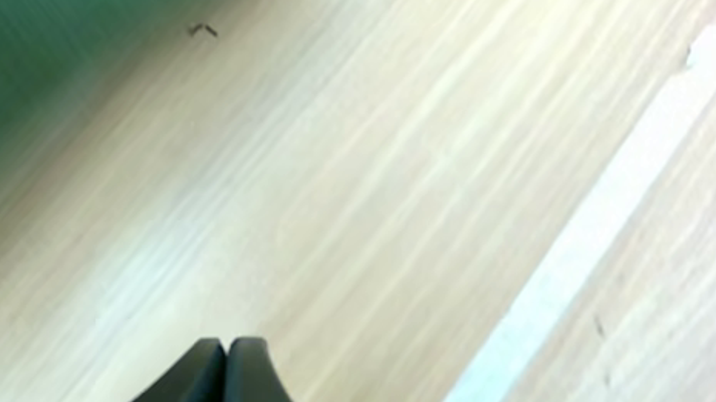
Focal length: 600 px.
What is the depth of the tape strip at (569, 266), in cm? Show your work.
Actual size ≈ 1.3 cm
Endpoints: (547, 251), (588, 279)
Size in the image = √((588 - 547)² + (279 - 251)²) = 50 px
Depth = focal length · actual size / size in the image = 600 · 1.3 / 50 = 15.6 cm
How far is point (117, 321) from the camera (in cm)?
17.1
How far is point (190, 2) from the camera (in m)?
0.190
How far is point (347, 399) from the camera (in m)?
0.162
